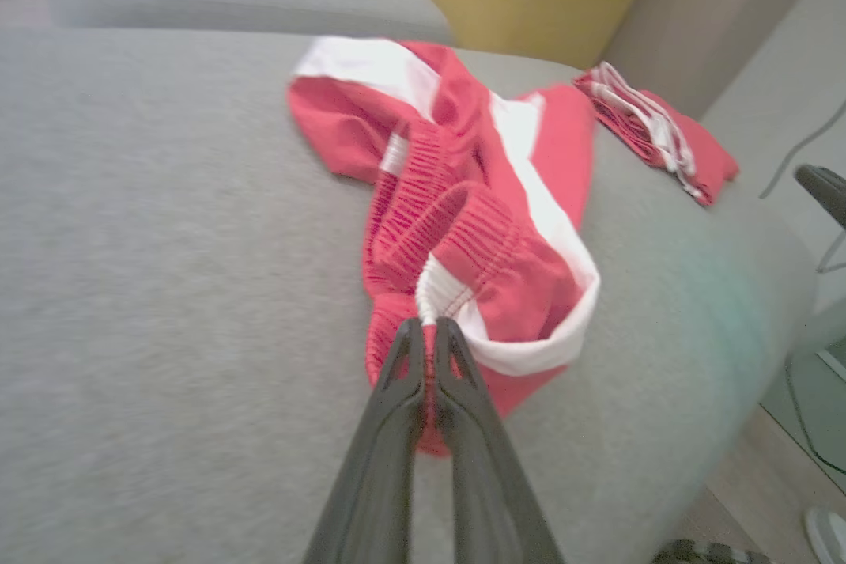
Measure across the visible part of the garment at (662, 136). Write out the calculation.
Actual size ≈ 20.3 cm
Endpoints: (582, 75), (725, 183)
Apparent size = √((725 − 582)² + (183 − 75)²) = 179 px
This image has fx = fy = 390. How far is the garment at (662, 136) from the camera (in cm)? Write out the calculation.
Distance = focal length × actual size ÷ apparent size = 390 × 20.3 ÷ 179 = 44.2 cm
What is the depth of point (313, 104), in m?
0.23
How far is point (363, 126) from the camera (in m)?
0.22
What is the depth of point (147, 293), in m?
0.15
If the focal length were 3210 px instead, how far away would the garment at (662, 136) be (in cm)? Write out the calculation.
Distance = focal length × actual size ÷ apparent size = 3210 × 20.3 ÷ 179 = 364.0 cm
